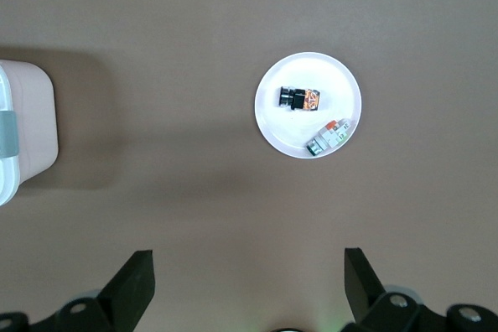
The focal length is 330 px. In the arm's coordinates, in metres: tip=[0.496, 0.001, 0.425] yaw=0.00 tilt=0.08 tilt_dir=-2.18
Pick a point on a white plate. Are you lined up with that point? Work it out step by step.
White plate: at (287, 129)
Going straight down, the gripper lands at: (272, 127)
Gap right in the picture ≈ 0.027 m
Gap up in the picture ≈ -0.004 m
Picture right, in the arm's axes = (cos(yaw), sin(yaw)) = (cos(0.00), sin(0.00)) = (1.000, 0.000)
Picture up, in the arm's axes = (-sin(yaw), cos(yaw)) = (0.000, 1.000)
Move = gap right × picture right + gap up × picture up = 0.027 × (1.000, 0.000) + (-0.004) × (0.000, 1.000) = (0.027, -0.004) m
Target = tip + move = (0.496, 0.001) + (0.027, -0.004) = (0.523, -0.003) m
Distance to move = √(0.027² + (-0.004)²) = 0.027 m
Lined up (within 0.02 m)? 0.027 ≥ 0.02, so no
